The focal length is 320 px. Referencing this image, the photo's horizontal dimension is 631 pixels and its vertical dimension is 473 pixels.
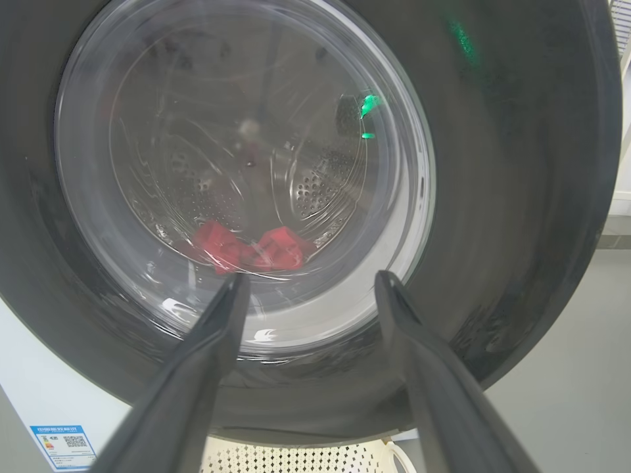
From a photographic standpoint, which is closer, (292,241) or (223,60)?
(223,60)

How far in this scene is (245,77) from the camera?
0.315m

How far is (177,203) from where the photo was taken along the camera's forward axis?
375 mm

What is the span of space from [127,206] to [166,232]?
0.052m

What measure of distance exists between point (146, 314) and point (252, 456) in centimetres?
28.1

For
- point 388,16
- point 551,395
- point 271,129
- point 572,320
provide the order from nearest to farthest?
point 388,16 < point 271,129 < point 551,395 < point 572,320

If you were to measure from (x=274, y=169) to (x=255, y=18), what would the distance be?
0.478 feet

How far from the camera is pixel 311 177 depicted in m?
0.374

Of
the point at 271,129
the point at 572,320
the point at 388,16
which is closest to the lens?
the point at 388,16

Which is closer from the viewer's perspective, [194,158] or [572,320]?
[194,158]

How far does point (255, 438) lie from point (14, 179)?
0.327 metres

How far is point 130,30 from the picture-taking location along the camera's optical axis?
0.261 metres

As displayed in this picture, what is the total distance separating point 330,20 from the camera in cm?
28.0

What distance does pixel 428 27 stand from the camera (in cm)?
25.0

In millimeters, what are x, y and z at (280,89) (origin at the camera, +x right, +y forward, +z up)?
(-35, 323, 145)

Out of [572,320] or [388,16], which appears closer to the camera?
[388,16]

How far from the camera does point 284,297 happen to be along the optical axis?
15.08 inches

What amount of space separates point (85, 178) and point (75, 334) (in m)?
0.157

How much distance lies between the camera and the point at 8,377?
357 millimetres

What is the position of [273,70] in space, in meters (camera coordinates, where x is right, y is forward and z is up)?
(-0.040, 0.311, 0.158)

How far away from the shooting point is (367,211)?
1.191ft

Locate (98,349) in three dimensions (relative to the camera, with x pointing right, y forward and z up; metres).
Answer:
(-0.225, 0.317, -0.118)

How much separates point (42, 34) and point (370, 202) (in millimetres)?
313
